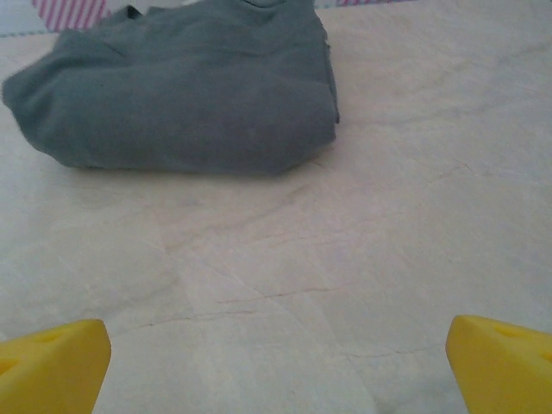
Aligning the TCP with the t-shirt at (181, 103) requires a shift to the left.
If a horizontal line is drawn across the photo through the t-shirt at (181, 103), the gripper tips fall below it.
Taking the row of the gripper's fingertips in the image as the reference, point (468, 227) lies above it.
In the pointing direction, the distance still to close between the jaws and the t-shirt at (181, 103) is 0.137 metres.
